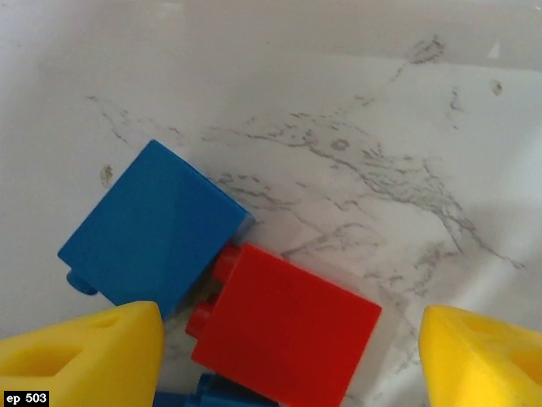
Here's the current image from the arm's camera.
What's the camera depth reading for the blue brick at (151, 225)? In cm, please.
roughly 10.2 cm
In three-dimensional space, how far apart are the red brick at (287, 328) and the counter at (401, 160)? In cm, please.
roughly 6.8 cm
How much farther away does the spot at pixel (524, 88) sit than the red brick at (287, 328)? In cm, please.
roughly 3.3 cm
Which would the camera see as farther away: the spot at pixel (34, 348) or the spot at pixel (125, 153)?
the spot at pixel (125, 153)
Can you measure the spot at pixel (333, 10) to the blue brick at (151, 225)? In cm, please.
roughly 9.5 cm
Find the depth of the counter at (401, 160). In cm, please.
roughly 13.1 cm
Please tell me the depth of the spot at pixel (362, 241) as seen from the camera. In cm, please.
roughly 13.0 cm
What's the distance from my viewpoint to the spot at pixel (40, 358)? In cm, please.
roughly 7.4 cm
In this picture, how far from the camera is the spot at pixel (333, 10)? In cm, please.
roughly 13.6 cm
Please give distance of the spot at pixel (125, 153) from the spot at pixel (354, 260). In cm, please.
roughly 8.4 cm
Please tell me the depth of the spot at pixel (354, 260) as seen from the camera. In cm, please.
roughly 13.0 cm
